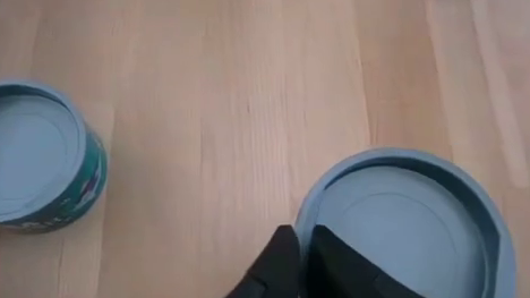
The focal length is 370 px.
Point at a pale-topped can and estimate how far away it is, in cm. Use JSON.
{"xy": [405, 227], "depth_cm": 11.5}
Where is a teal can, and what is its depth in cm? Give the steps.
Position in the image: (10, 152)
Edge pixels: (0, 223), (28, 84)
Apparent size = √((28 − 0)² + (223 − 84)²) = 142 px
Physical size ≈ 6.3 cm
Distance = focal length × physical size ÷ apparent size = 370 × 6.3 ÷ 142 = 16.4 cm
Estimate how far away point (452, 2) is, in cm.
24.3
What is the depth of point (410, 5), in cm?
23.8
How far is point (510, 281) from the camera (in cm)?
10.9
